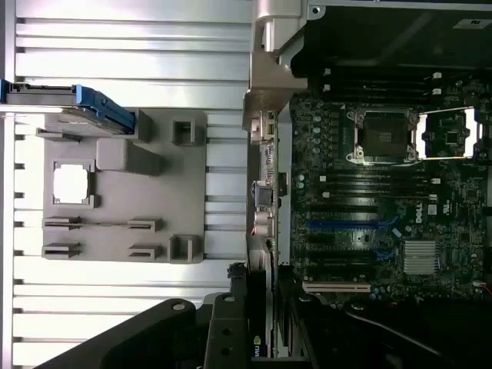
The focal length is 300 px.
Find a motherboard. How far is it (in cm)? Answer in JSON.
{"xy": [390, 209], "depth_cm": 39.7}
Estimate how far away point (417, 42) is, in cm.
33.1
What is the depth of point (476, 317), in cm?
38.2
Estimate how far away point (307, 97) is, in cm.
39.5
